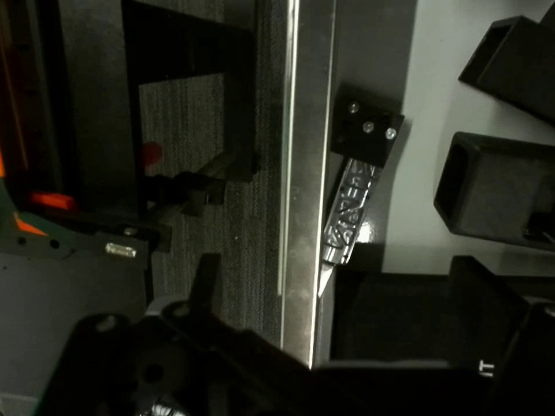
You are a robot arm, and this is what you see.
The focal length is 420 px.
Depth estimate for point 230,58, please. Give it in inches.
about 31.5 in
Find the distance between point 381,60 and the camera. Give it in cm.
about 23.2 cm
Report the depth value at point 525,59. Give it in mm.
about 196 mm
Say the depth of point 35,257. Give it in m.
about 0.294 m
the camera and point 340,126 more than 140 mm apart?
yes
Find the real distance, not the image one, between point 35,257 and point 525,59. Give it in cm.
about 31.6 cm
